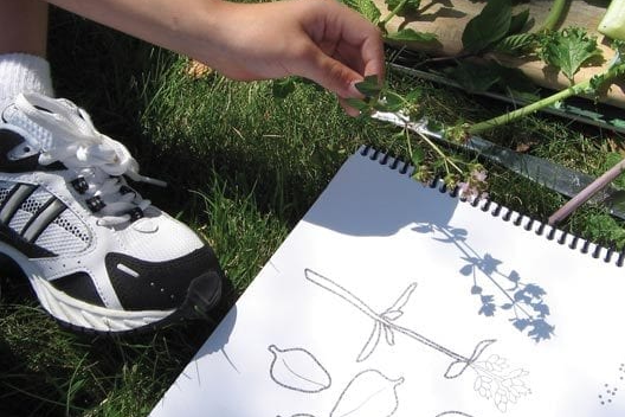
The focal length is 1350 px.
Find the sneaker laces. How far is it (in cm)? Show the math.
Position in the image: (88, 155)
Opposite edges: (29, 92), (141, 212)
Apparent span = √((141 - 29)² + (212 - 92)²) = 164 px
Physical span ≈ 11.2 cm
Distance from the camera = focal length · physical span / apparent span = 1350 · 11.2 / 164 = 92.2 cm
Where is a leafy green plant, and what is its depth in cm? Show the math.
Position in the image: (414, 127)
Opposite edges: (362, 81), (483, 193)
Apparent span = √((483 - 362)² + (193 - 81)²) = 165 px
Physical span ≈ 10.9 cm
Distance from the camera = focal length · physical span / apparent span = 1350 · 10.9 / 165 = 89.2 cm
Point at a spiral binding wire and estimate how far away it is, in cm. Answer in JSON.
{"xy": [555, 233], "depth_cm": 88.7}
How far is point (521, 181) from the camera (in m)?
0.961
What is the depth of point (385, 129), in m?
0.980
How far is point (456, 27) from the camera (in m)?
1.028
